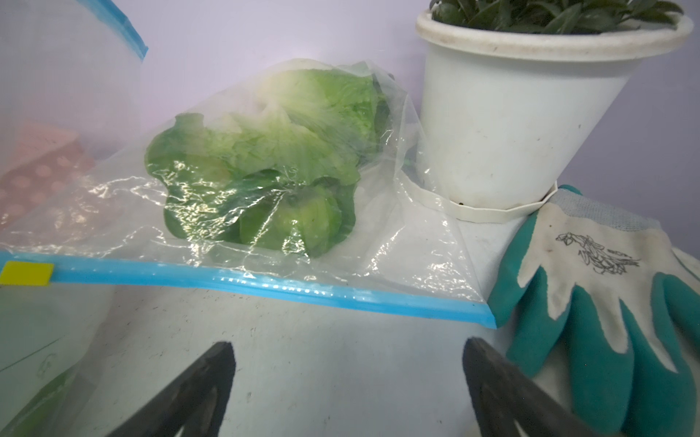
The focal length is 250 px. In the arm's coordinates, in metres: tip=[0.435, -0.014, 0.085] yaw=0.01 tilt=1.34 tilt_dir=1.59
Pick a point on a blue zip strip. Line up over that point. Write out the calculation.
Blue zip strip: pixel (74, 269)
Going straight down, the gripper lands at: (352, 408)
Offset right in the picture ≈ -0.130 m
Offset up in the picture ≈ 0.031 m
Picture right, in the arm's axes = (cos(yaw), sin(yaw)) = (cos(0.01), sin(0.01)) = (1.000, 0.010)
Picture up, in the arm's axes = (-sin(yaw), cos(yaw)) = (-0.010, 1.000)
Move = offset right × picture right + offset up × picture up = -0.130 × (1.000, 0.010) + 0.031 × (-0.010, 1.000) = (-0.130, 0.030) m
New position = tip + move = (0.435, -0.014) + (-0.130, 0.030) = (0.305, 0.016) m
Distance to move = √((-0.130)² + 0.030²) = 0.133 m
Already lined up (within 0.02 m)? 0.133 ≥ 0.02, so no
